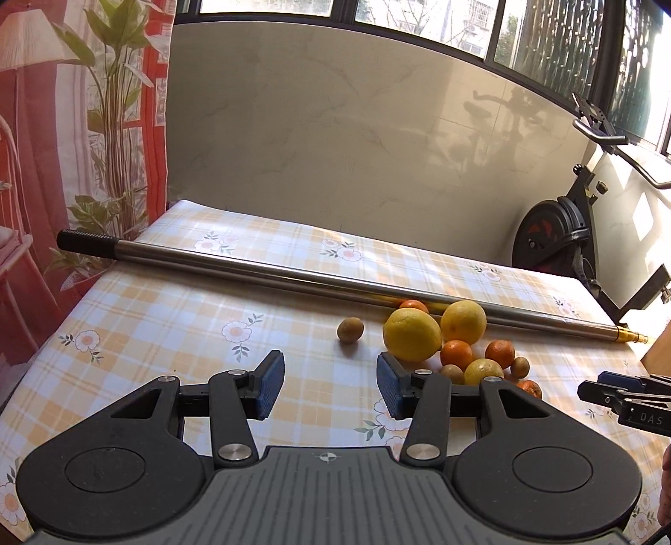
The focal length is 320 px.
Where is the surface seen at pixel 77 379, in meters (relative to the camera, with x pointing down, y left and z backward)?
(0.100, 0.246, -0.218)

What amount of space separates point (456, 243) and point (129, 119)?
5.109 feet

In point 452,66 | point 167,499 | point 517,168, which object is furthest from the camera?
point 517,168

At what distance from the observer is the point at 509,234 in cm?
157.1

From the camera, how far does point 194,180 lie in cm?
147.0

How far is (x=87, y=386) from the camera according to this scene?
0.217 m

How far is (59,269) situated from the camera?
21.89 inches

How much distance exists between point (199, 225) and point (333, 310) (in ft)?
0.903

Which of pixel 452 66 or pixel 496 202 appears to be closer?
pixel 452 66

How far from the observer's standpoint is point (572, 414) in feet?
0.955

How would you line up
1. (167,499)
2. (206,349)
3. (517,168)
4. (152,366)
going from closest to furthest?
(167,499) → (152,366) → (206,349) → (517,168)

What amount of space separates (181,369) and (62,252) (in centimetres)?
60.0

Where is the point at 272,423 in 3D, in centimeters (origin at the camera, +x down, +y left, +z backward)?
(12.8, 5.3, -24.6)

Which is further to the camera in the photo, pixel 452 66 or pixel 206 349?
pixel 452 66

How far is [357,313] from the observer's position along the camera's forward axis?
38.5 centimetres

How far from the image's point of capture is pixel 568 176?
1.353 meters

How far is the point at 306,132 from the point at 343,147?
7.19 inches

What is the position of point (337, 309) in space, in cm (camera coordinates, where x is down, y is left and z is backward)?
(4.4, -0.3, -38.6)

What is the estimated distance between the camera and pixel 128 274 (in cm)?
35.5

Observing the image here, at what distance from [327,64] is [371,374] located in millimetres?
1331

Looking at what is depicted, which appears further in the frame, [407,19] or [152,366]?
[407,19]

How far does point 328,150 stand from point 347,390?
4.249 feet

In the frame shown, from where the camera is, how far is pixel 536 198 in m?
1.446
